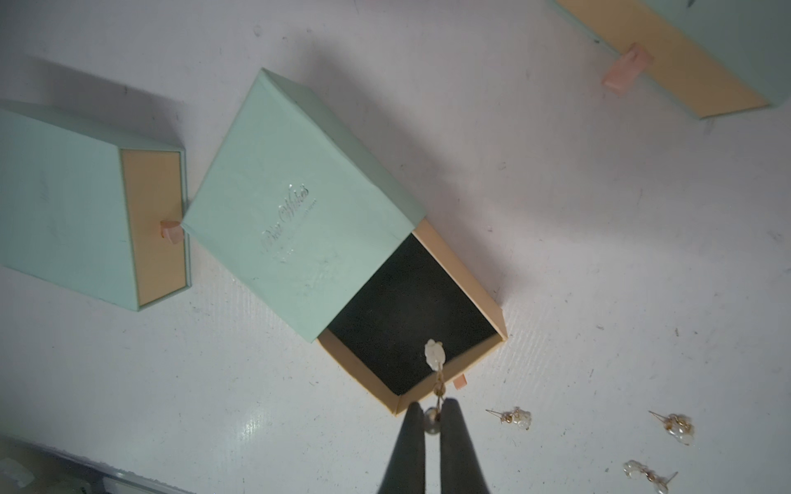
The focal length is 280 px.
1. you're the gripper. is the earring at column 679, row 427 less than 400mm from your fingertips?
yes
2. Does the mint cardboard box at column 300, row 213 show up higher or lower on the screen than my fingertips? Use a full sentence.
In the photo, the mint cardboard box at column 300, row 213 appears higher than the fingertips.
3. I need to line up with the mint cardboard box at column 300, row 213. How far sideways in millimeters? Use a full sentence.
Lining my fingers up with the mint cardboard box at column 300, row 213 takes a sideways move of 56mm to the left.
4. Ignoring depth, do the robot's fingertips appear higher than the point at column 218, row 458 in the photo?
Yes.
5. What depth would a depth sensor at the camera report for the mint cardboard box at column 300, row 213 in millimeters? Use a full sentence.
Seen from the camera, the mint cardboard box at column 300, row 213 lies at a depth of 134mm.
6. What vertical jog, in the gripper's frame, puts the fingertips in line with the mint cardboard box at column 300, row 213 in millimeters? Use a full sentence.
Looking through the wrist camera, the vertical separation between the gripper's forward line and the mint cardboard box at column 300, row 213 is 44mm up.
